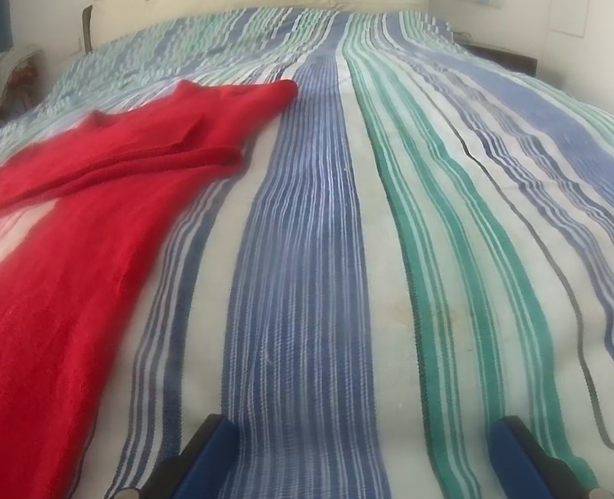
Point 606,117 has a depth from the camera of 28 cm.
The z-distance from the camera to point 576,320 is 10 cm.
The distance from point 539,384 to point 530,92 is 36 cm.
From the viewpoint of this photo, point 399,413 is 9 cm away.
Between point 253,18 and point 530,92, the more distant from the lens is point 253,18.
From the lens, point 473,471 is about 7 cm away.
